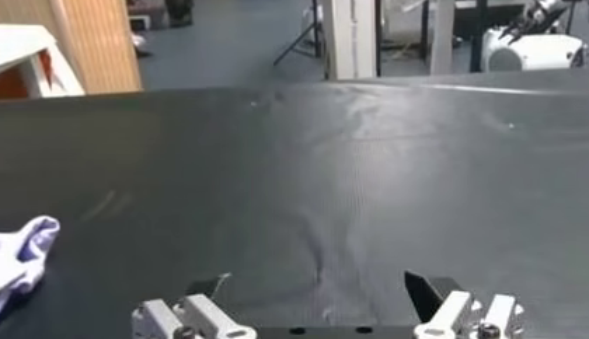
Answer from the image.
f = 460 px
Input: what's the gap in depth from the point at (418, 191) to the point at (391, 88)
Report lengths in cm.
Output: 19.4 centimetres.
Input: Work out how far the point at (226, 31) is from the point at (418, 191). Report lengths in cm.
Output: 448.8 centimetres.
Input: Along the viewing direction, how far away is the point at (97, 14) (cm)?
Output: 237.4 centimetres.
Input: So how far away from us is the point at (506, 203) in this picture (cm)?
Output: 35.0 centimetres.
